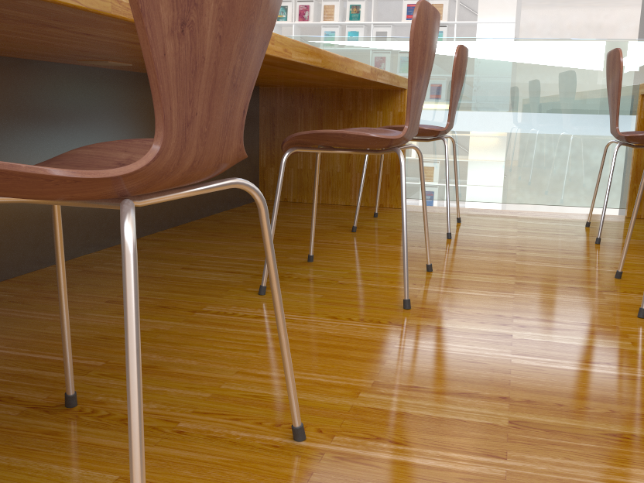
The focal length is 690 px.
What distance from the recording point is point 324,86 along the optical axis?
10.2 ft

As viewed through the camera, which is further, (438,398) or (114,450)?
(438,398)

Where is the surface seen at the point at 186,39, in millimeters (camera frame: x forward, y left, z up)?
(598, 116, 173)

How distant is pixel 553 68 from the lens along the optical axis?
3.15 m

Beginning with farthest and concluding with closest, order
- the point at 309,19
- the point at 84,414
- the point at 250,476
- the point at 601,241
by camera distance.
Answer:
the point at 309,19 > the point at 601,241 > the point at 84,414 > the point at 250,476

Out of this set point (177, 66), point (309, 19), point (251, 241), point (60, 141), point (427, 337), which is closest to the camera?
point (177, 66)

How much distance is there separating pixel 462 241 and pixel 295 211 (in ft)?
2.96

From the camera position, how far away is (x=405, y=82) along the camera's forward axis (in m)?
3.11

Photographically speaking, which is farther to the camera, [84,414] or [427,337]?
[427,337]

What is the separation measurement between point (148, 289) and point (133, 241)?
120 cm

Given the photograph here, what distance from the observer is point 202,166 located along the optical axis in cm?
69

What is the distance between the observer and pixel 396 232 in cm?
262

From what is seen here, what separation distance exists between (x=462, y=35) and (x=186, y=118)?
10948mm

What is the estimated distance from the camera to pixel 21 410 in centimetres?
102

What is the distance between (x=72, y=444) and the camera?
92cm

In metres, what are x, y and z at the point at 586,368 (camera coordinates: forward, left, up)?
(1.23, -0.48, -0.23)

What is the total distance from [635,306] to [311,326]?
81 centimetres

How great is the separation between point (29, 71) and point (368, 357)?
47.3 inches

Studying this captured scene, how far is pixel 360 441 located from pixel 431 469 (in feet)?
0.37

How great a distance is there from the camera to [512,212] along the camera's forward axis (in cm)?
324

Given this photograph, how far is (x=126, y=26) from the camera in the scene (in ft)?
3.31

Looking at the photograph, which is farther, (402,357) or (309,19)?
(309,19)

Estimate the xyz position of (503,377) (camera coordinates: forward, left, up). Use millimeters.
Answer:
(1182, -316, -236)
